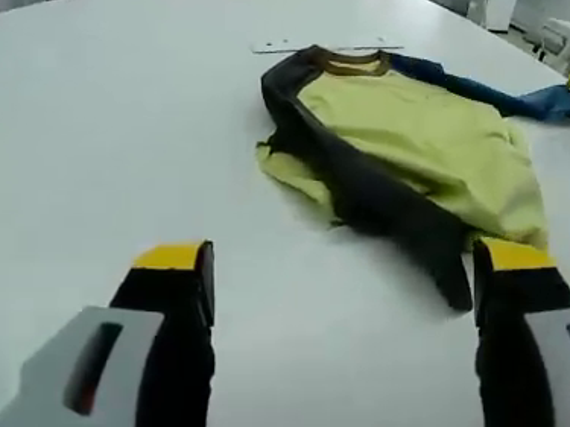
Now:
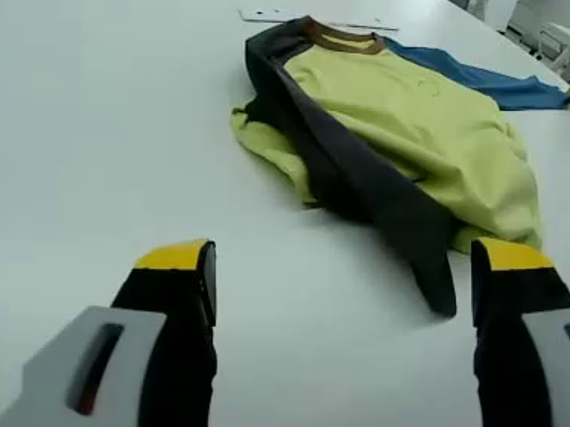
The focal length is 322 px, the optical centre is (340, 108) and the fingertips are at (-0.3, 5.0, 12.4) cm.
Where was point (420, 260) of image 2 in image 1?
[437, 264]
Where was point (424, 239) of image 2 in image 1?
[439, 245]
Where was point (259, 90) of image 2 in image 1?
[278, 123]
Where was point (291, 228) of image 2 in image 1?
[319, 246]
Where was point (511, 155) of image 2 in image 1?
[514, 162]
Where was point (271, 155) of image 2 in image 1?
[296, 182]
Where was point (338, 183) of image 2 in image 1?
[357, 202]
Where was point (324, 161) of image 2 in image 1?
[343, 183]
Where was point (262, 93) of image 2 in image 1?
[281, 125]
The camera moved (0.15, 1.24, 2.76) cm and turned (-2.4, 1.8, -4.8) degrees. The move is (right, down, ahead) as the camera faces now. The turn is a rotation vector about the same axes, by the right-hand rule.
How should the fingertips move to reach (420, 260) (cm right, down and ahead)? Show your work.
In image 1: (437, 264)
Lens distortion: too large to triangulate
Depth by eye ≈ 19.0 cm
Right of the camera ≈ 5.3 cm
Down from the camera ≈ 10.0 cm
Offset = (right, down, depth) - fingertips = (5.3, 10.0, 19.0) - (-0.3, 5.0, 12.4) = (5.6, 5.0, 6.6) cm
Between the fingers? no
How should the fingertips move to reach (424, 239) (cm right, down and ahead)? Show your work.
In image 1: (439, 245)
Lens distortion: too large to triangulate
Depth by eye ≈ 19.3 cm
Right of the camera ≈ 5.5 cm
Down from the camera ≈ 8.6 cm
Offset = (right, down, depth) - fingertips = (5.5, 8.6, 19.3) - (-0.3, 5.0, 12.4) = (5.8, 3.6, 6.9) cm
Between the fingers? no
